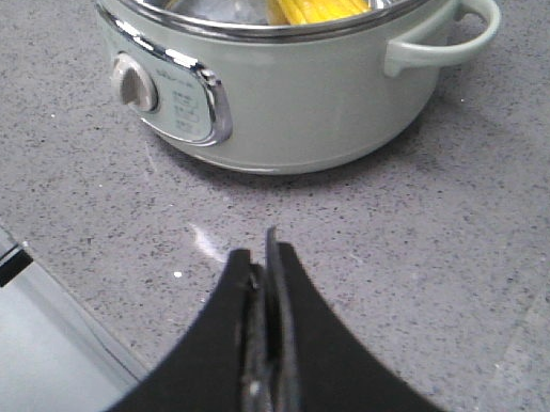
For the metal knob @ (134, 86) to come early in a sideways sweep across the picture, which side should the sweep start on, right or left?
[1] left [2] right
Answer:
[1]
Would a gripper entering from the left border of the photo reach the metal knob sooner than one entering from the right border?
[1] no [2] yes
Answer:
[2]
